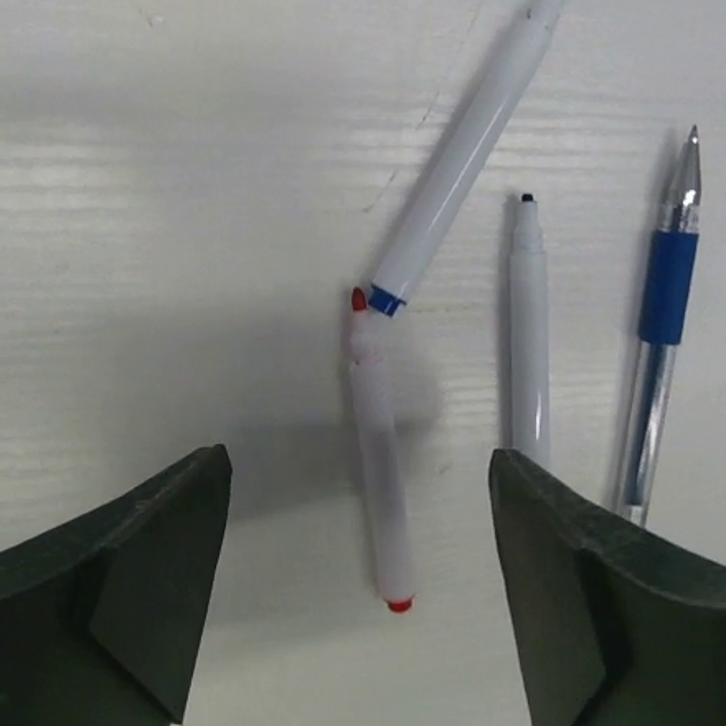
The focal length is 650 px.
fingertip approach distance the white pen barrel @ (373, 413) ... 17 mm.
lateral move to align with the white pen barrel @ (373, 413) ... Right: 3 mm.
